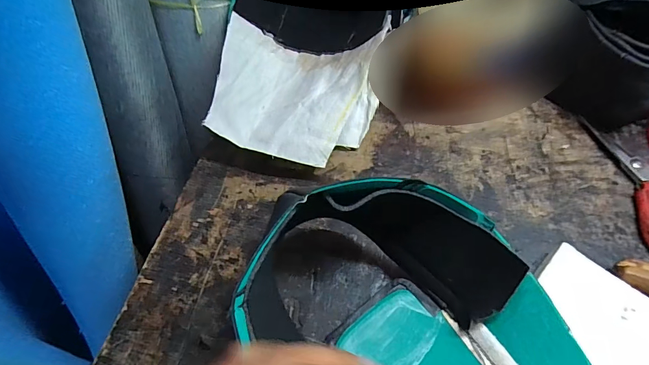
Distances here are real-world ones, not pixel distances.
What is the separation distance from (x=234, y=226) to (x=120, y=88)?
22.1 centimetres

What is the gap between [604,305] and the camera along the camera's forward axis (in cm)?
26.9

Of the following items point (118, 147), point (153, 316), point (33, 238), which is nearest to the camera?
point (153, 316)

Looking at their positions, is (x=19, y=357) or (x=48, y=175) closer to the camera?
(x=48, y=175)

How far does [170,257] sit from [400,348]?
208mm

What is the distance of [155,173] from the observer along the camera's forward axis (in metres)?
0.497

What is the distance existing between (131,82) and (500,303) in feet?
1.399

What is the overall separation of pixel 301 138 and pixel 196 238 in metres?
0.135

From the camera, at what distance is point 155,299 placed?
1.021ft

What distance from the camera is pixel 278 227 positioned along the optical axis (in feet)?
0.778

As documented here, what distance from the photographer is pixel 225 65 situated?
409mm

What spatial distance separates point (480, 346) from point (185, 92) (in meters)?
0.441

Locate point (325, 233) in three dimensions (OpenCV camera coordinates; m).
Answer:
(0.001, 0.046, 0.343)

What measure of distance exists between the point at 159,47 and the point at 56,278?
28.7cm

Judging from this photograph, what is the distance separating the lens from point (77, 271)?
399mm

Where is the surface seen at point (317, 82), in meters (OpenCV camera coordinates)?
(-0.007, -0.105, 0.395)

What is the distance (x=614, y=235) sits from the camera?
12.78 inches

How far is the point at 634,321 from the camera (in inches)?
10.28

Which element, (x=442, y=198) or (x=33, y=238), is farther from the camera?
(x=33, y=238)

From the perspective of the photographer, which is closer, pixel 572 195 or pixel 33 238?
pixel 572 195

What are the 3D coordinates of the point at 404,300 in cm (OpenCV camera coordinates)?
(5.9, 8.7, 27.7)

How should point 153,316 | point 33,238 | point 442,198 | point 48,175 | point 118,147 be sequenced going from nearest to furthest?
1. point 442,198
2. point 153,316
3. point 48,175
4. point 33,238
5. point 118,147

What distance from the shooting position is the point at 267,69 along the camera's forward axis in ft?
1.387
